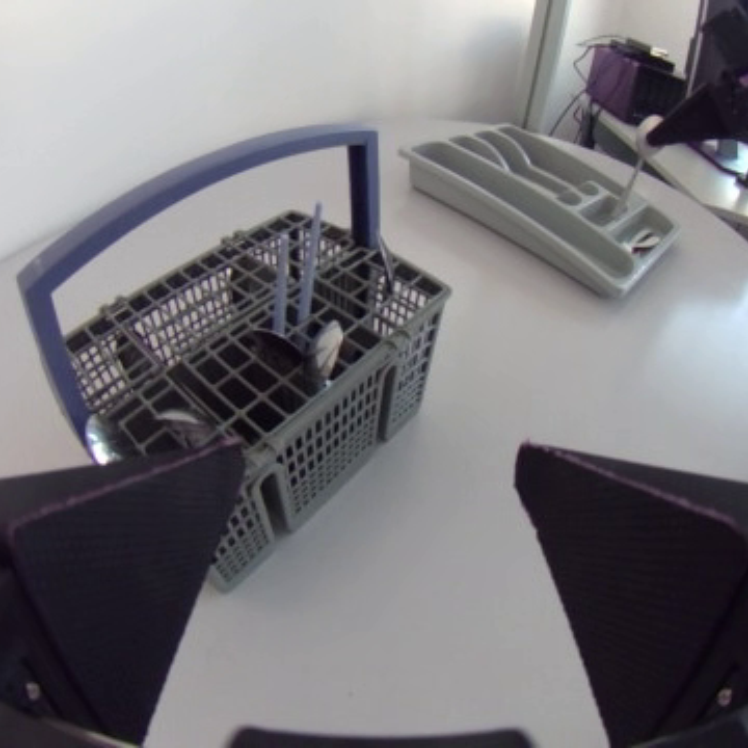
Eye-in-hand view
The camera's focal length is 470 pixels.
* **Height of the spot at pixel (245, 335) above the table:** 120 mm
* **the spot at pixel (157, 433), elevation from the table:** 121 mm
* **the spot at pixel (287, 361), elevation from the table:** 120 mm
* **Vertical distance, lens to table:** 298 mm
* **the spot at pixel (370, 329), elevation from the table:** 120 mm
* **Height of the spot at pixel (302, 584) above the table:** 0 mm
